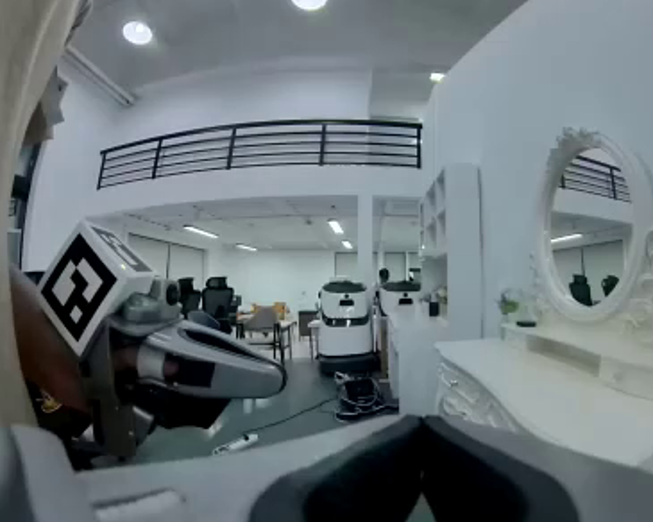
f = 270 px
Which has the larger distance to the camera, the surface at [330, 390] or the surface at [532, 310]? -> surface at [330, 390]
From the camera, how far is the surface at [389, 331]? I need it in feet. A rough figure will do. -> 8
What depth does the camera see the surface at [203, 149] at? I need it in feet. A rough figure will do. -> 15
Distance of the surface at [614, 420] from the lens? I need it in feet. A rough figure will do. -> 1
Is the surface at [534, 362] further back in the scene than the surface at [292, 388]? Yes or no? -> no
